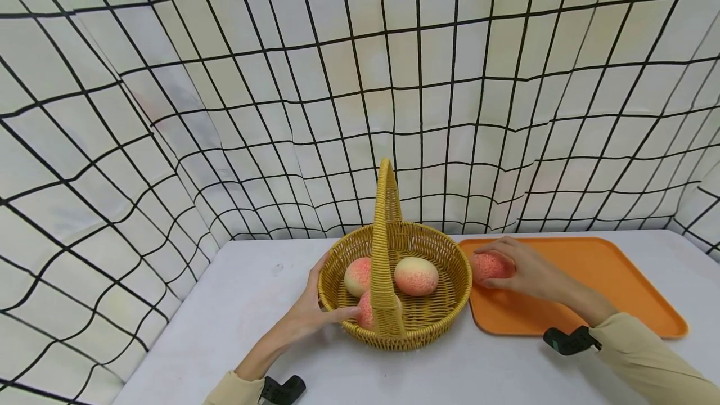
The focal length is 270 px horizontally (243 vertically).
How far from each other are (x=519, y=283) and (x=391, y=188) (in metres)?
0.260

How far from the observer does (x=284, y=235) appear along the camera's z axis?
2.323 ft

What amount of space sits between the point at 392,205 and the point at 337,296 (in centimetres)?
21.1

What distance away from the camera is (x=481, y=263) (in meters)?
0.471

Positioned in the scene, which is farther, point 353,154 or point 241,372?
point 353,154

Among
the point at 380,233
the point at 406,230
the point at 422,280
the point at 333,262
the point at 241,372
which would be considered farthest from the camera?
the point at 406,230

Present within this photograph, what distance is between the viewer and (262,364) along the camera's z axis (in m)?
0.351

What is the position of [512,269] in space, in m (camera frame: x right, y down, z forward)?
(0.231, 0.124, 0.451)

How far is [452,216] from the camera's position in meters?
0.640

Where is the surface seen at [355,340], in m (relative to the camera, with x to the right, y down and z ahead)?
(-0.027, 0.248, 0.442)

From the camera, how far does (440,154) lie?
1.768ft

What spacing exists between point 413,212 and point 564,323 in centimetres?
34.9

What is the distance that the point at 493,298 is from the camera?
1.569 feet

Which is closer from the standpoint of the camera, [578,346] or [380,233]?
[380,233]

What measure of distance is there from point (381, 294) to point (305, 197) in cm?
39.1

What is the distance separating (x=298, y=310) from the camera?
40.0 cm

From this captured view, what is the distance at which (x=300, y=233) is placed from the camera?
2.307 ft

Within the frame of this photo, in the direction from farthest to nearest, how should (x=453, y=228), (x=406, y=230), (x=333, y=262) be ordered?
(x=453, y=228) > (x=406, y=230) > (x=333, y=262)

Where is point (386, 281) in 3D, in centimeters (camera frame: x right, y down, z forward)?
(1.4, 9.1, 28.3)

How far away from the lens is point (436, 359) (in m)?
0.409

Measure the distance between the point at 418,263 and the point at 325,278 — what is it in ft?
0.533

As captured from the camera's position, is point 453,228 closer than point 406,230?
No

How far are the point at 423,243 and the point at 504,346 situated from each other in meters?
0.229
